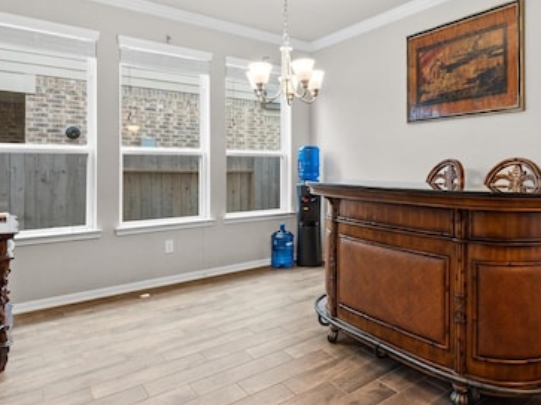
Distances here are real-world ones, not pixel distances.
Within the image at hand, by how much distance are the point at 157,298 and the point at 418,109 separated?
304 centimetres

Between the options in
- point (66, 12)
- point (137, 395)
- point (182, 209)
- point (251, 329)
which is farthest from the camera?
point (182, 209)

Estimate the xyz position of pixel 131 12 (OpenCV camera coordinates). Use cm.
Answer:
(-132, -187, 407)

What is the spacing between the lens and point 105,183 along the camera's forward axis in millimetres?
4132

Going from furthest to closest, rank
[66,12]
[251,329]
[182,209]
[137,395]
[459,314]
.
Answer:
[182,209]
[66,12]
[251,329]
[137,395]
[459,314]

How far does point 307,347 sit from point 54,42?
10.9 feet

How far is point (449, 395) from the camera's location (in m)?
2.20

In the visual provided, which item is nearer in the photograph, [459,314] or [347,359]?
[459,314]

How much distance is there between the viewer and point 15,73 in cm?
375

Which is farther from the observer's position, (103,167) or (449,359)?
(103,167)

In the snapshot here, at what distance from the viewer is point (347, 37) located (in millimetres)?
4663

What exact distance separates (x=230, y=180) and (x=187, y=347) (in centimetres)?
228

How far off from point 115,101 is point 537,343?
3.87m

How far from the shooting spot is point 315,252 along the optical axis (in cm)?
500

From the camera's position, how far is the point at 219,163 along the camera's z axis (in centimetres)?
469

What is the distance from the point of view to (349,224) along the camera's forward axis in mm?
2702

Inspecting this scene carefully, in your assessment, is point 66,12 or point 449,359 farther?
point 66,12

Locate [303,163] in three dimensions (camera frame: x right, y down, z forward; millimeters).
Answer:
(434, -506, 5087)

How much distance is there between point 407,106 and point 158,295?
3028mm

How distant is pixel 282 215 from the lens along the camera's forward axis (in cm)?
521

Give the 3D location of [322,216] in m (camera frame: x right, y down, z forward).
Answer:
(0.68, 0.16, 5.13)

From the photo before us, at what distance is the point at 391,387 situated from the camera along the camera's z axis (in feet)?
7.60

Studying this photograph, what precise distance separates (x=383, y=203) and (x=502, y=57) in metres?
1.79
